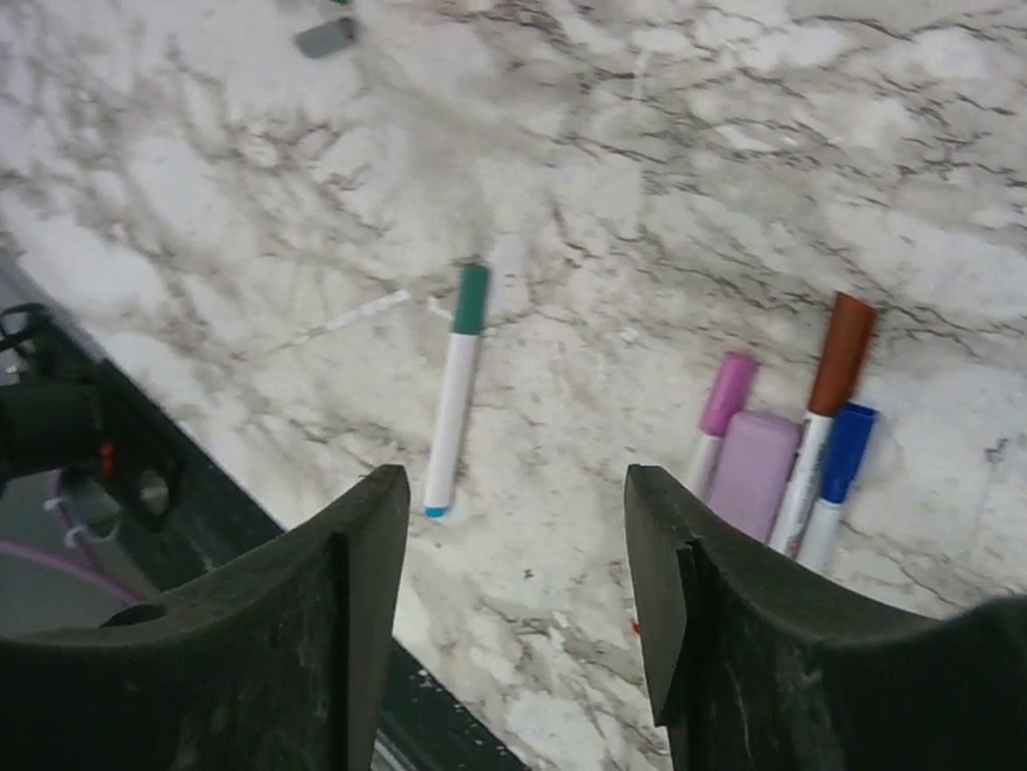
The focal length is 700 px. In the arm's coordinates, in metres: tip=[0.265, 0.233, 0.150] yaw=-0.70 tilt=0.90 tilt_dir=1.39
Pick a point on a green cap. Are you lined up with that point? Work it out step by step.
Green cap: pixel (472, 296)
Where the gripper would land, going straight down: (710, 401)
Gap right in the picture: about -0.109 m
Gap up in the picture: about 0.039 m
Picture right, in the arm's axes = (cos(yaw), sin(yaw)) = (cos(-0.70), sin(-0.70)) = (0.765, -0.644)
Picture up, in the arm's axes = (-sin(yaw), cos(yaw)) = (0.644, 0.765)
Move = gap right * picture right + gap up * picture up = -0.109 * (0.765, -0.644) + 0.039 * (0.644, 0.765) = (-0.058, 0.100) m
Target = tip + move = (0.265, 0.233) + (-0.058, 0.100) = (0.207, 0.333) m
Length of the move = sqrt((-0.058)^2 + 0.100^2) = 0.116 m
Lined up (within 0.02 m)? 0.116 >= 0.02, so no
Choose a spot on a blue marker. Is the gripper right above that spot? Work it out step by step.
Blue marker: pixel (854, 418)
Where the gripper would land, going straight down: (710, 401)
Gap right in the picture: about 0.050 m
Gap up in the picture: about -0.002 m
Picture right, in the arm's axes = (cos(yaw), sin(yaw)) = (cos(-0.70), sin(-0.70)) = (0.765, -0.644)
Picture up, in the arm's axes = (-sin(yaw), cos(yaw)) = (0.644, 0.765)
Move = gap right * picture right + gap up * picture up = 0.050 * (0.765, -0.644) + (-0.002) * (0.644, 0.765) = (0.037, -0.034) m
Target = tip + move = (0.265, 0.233) + (0.037, -0.034) = (0.302, 0.199) m
Length of the move = sqrt(0.037^2 + (-0.034)^2) = 0.050 m
Lined up (within 0.02 m)? 0.050 >= 0.02, so no
